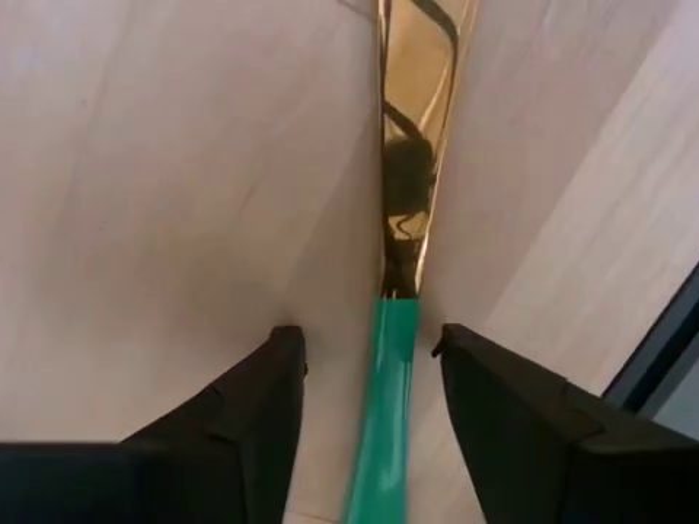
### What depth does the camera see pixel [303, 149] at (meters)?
Depth: 0.081 meters.

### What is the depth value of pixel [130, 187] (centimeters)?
7.8 centimeters or so.

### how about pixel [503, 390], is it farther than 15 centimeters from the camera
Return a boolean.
False

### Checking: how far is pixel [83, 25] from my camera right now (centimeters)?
6.9 centimeters, roughly.

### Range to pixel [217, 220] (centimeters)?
8.2 centimeters.

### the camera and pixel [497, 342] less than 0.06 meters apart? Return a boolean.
False

